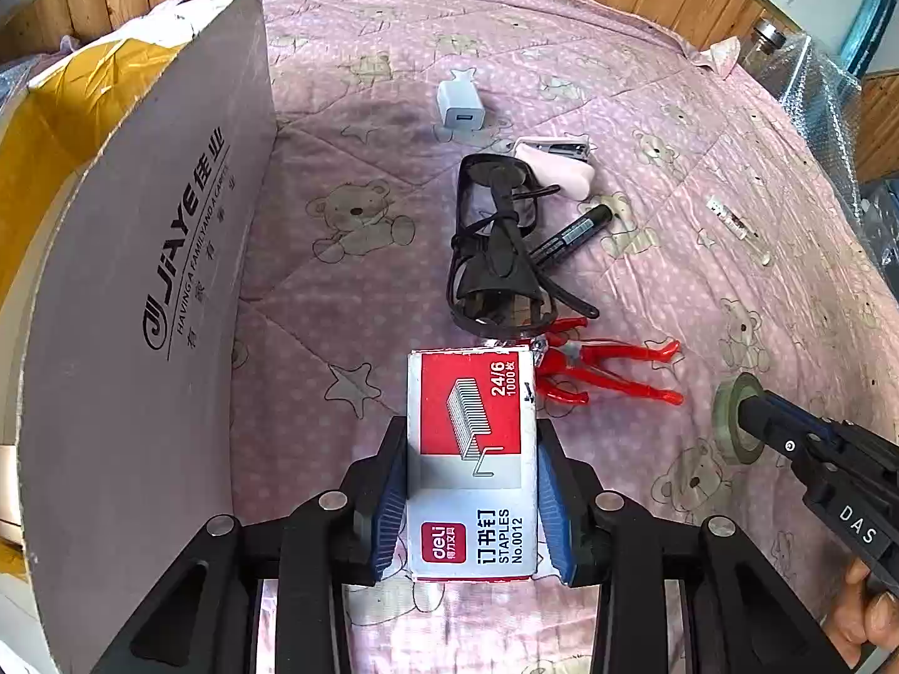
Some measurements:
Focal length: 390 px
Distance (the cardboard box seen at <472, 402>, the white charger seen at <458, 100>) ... 24 centimeters
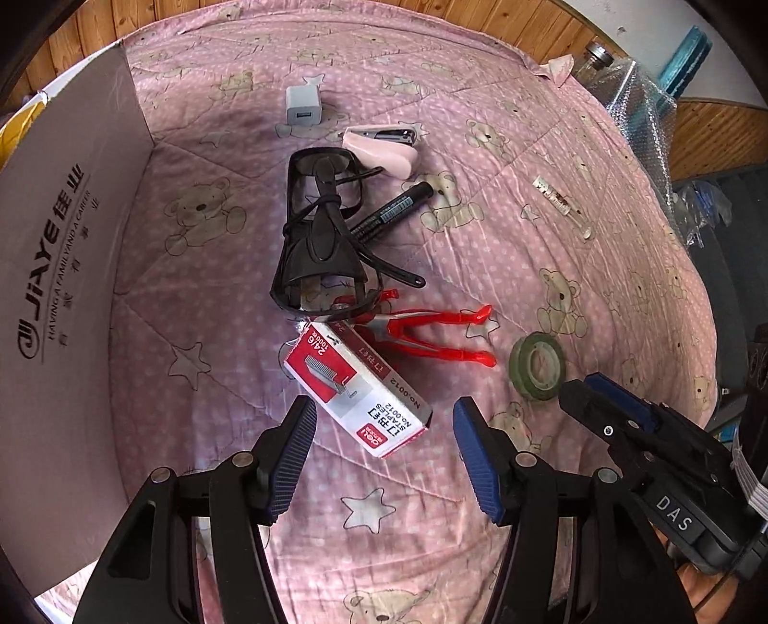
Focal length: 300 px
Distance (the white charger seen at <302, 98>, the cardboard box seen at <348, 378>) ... 23 centimeters
